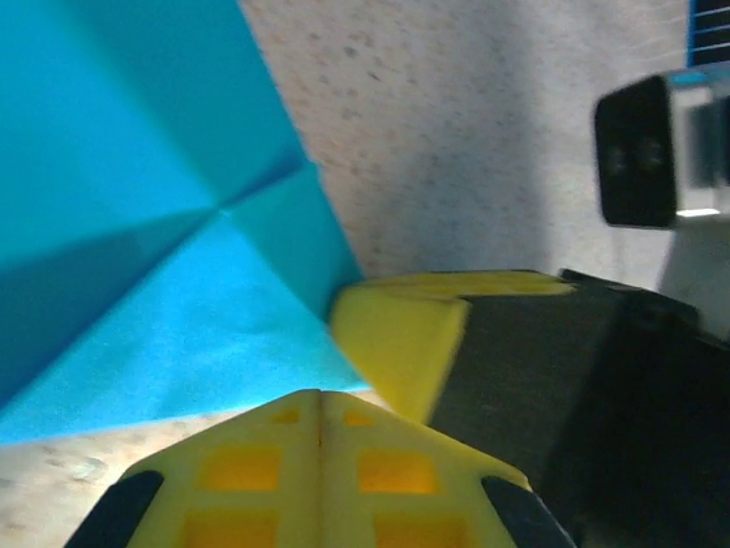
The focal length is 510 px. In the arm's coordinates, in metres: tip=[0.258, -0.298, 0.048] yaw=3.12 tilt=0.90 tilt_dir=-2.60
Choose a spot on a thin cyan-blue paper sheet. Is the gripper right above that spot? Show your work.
Thin cyan-blue paper sheet: pixel (123, 253)
Going straight down, the gripper lands at: (206, 376)
Offset right in the image: about -0.020 m
Offset up in the image: about 0.031 m
Image right, in the arm's axes = (cos(yaw), sin(yaw)) = (cos(3.12), sin(3.12)) = (-1.000, 0.022)
Image up, in the arm's axes = (-sin(yaw), cos(yaw)) = (-0.022, -1.000)
Move = offset right * image right + offset up * image up = -0.020 * (-1.000, 0.022) + 0.031 * (-0.022, -1.000) = (0.019, -0.031) m
New position = tip + move = (0.258, -0.298) + (0.019, -0.031) = (0.277, -0.329) m
Distance to move = sqrt(0.019^2 + (-0.031)^2) = 0.036 m
Lined up (within 0.02 m)? 0.036 >= 0.02, so no
